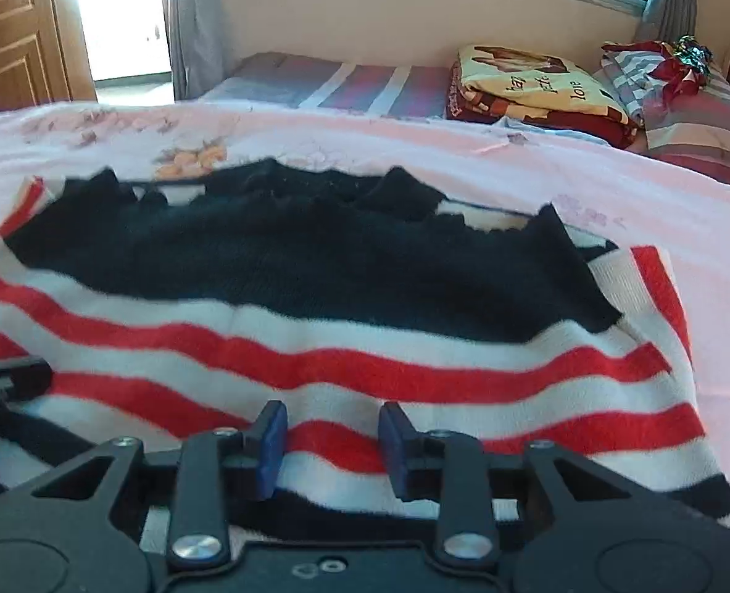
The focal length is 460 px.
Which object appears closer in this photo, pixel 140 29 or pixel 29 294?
pixel 29 294

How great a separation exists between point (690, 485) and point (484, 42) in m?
1.759

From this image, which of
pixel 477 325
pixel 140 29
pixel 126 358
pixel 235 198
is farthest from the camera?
pixel 140 29

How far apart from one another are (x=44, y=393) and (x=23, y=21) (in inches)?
94.87

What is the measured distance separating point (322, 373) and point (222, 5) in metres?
1.967

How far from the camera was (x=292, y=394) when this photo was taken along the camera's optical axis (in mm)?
174

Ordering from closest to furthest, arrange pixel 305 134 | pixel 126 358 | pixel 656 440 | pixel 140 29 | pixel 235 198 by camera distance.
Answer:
1. pixel 656 440
2. pixel 126 358
3. pixel 235 198
4. pixel 305 134
5. pixel 140 29

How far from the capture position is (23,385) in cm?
15.7

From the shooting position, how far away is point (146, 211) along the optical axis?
0.276 metres

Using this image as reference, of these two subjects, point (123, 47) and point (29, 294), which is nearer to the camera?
point (29, 294)

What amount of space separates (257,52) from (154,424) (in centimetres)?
192.1

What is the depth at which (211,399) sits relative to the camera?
16.7 cm

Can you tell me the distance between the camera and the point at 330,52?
5.433 feet

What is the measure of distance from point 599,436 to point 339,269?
145 millimetres

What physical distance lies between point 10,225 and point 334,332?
0.262 m

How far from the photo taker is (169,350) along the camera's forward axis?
179mm

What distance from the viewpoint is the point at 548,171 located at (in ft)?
1.145

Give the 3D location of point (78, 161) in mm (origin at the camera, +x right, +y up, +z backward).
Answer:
(-276, 134, -369)

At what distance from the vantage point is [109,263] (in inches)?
8.96

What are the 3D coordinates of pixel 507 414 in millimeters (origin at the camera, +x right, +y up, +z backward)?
(57, -46, -171)

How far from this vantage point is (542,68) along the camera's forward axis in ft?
4.124

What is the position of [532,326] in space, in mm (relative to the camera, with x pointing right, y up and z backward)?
(77, -13, -202)

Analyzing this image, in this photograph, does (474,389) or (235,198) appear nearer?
(474,389)
